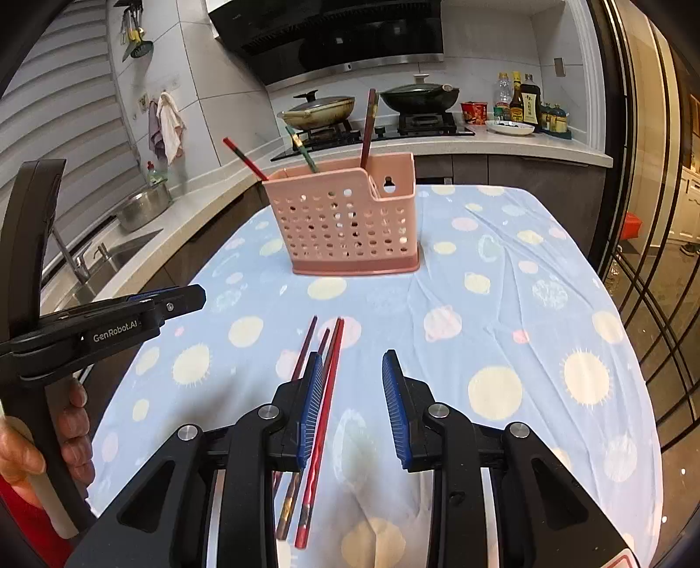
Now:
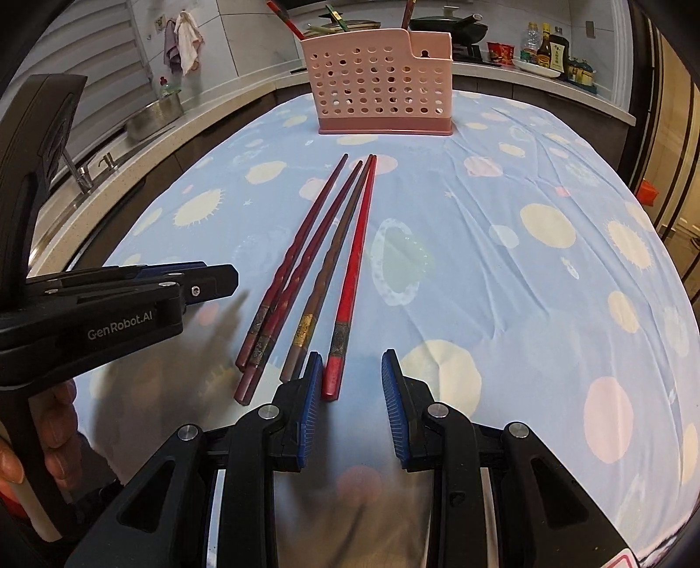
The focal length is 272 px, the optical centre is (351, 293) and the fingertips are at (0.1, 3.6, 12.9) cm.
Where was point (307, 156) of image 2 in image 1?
[281, 312]
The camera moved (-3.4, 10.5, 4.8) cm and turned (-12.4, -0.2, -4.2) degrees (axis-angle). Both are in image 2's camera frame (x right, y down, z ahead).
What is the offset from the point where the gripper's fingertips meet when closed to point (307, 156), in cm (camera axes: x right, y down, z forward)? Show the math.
Same point in image 1: (281, 312)
Lens distortion: too large to triangulate
Estimated depth ≈ 28.4 cm
Right of the camera ≈ -5.1 cm
Down from the camera ≈ -16.0 cm
Offset = (right, down, depth) - fingertips = (-5.1, -16.0, 28.4) - (0.1, 3.6, 12.9) = (-5.2, -19.6, 15.5) cm
Would closing now pinch that exact spot? no
